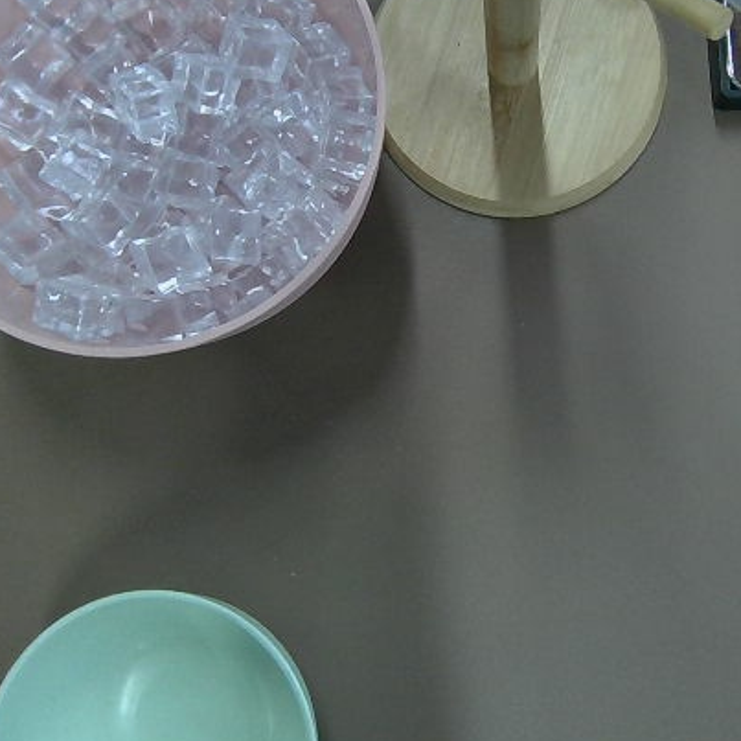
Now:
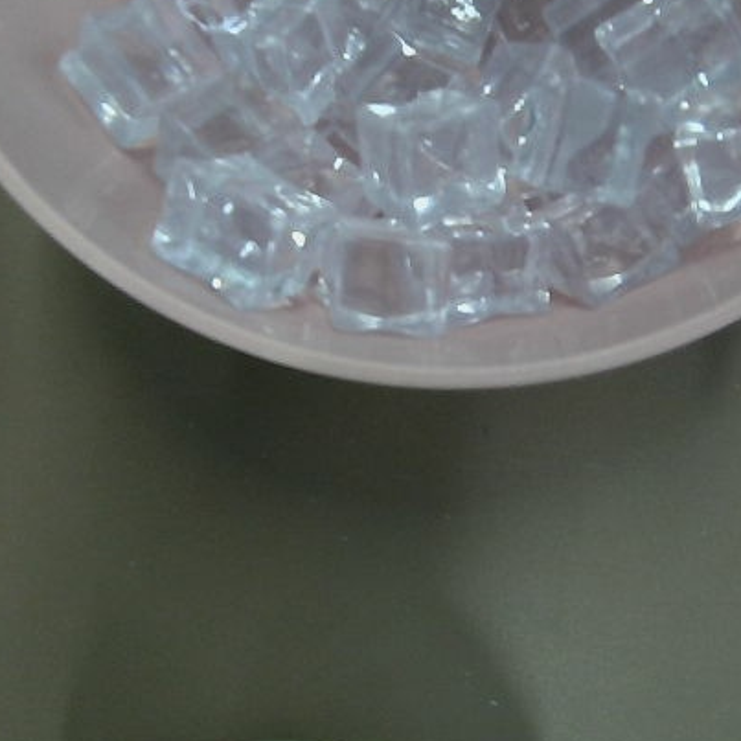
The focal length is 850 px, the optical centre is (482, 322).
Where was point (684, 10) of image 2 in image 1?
[279, 170]
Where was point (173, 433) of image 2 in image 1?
[84, 446]
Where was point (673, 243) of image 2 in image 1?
[286, 277]
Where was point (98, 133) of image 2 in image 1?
[9, 279]
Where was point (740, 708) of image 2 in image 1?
[437, 546]
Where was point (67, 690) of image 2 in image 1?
[41, 610]
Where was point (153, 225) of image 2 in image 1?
[35, 313]
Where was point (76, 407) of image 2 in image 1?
[27, 441]
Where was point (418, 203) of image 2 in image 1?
[168, 282]
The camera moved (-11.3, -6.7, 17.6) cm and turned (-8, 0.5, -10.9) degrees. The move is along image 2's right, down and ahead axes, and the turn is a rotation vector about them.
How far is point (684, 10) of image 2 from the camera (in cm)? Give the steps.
Same point in image 1: (279, 170)
Lens distortion: small
Corrected for the turn = (279, 170) rotated by (8, -0.5, 10.9) degrees = (308, 5)
Parallax in x = 308 − 684 = -376 px
Pixels from centre = 308 − 482 = -174 px
Depth = (focal length × move right − pixels from centre × move ahead) / parallax = (850 × (-11.3) − (-174) × 17.6) / (-376) = (-9605 − (-3062.4)) / (-376) = -6542.6 / (-376) = 17.4 cm
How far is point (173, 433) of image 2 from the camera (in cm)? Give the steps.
Same point in image 1: (84, 446)
Lens distortion: small
Corrected for the turn = (84, 446) rotated by (8, -0.5, 10.9) degrees = (72, 250)
Parallax in y = 250 − 433 = -183 px
Pixels from centre = 250 − 322 = -72 px
Depth = (focal length × move down − pixels from centre × move ahead) / parallax = (850 × (-6.7) − (-72) × 17.6) / (-183) = (-5695 − (-1267.2)) / (-183) = -4427.8 / (-183) = 24.2 cm
